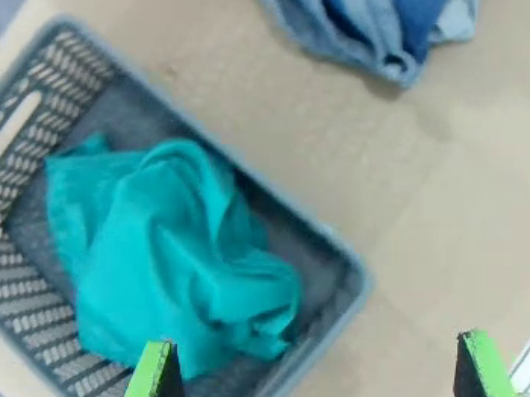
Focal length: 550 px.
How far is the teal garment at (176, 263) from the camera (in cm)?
42.6
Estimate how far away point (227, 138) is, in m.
0.485
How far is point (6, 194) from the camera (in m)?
0.466
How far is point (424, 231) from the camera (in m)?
0.465
